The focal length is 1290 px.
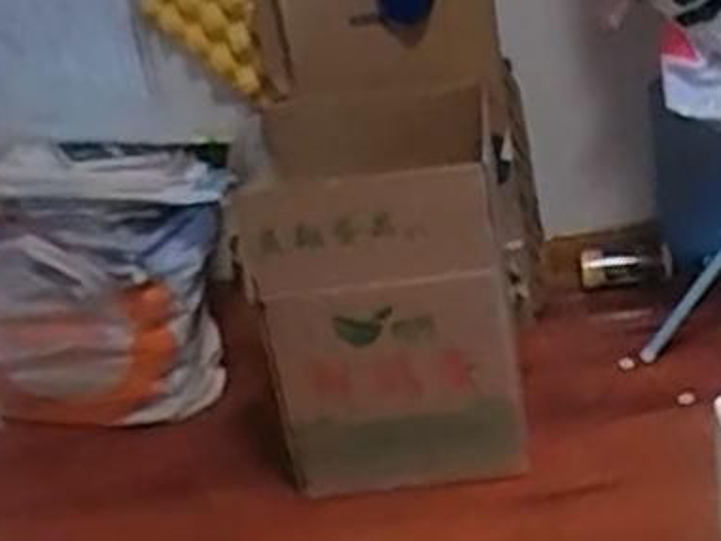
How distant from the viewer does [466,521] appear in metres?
1.75

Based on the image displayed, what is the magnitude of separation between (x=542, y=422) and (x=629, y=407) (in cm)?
13.5

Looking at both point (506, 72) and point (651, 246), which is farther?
point (651, 246)

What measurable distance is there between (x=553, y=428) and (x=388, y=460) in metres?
0.26

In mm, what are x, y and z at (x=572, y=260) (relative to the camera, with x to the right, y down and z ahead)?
(355, -17, 2145)

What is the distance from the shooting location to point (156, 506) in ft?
6.34

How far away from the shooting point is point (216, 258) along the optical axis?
6.583 feet

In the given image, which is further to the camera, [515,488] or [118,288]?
[118,288]

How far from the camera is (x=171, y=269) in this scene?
2.00m

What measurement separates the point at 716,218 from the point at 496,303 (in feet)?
1.59

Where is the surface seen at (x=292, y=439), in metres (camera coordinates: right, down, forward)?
(-0.090, 0.234, 1.847)

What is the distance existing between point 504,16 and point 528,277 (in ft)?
1.39

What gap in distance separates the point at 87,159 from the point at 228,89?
0.775ft

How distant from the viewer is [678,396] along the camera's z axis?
1.91m

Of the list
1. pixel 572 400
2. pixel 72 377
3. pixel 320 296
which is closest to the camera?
pixel 320 296

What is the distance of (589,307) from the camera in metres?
2.19

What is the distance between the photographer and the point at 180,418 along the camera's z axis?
7.018 ft

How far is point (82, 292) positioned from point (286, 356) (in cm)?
40.3

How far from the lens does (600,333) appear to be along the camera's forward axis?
2.04 metres

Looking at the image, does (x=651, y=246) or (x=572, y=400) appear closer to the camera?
(x=572, y=400)

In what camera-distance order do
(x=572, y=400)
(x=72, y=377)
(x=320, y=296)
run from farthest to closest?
(x=72, y=377) > (x=572, y=400) > (x=320, y=296)

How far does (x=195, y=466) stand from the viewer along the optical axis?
196.9 centimetres

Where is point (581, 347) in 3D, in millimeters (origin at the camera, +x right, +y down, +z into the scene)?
(347, 121, 2012)
